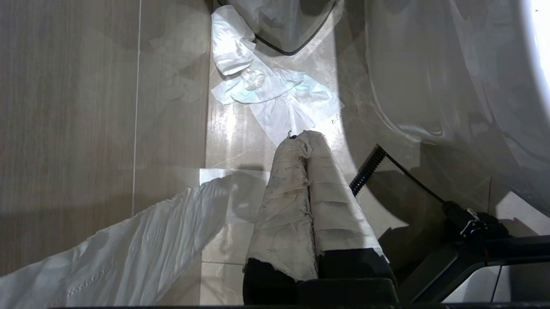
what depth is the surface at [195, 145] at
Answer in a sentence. The z-distance from the camera to the surface at [195, 145] is 0.518 meters.
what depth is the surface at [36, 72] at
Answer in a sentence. The z-distance from the camera to the surface at [36, 72] is 0.187 meters.
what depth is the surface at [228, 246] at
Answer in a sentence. The z-distance from the camera to the surface at [228, 246] is 0.589 meters.
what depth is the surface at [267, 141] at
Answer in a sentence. The z-distance from the camera to the surface at [267, 141] is 0.580 meters.
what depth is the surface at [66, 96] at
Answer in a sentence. The z-distance from the camera to the surface at [66, 96] is 0.214 meters.
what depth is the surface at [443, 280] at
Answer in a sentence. The z-distance from the camera to the surface at [443, 280] is 0.359 meters.
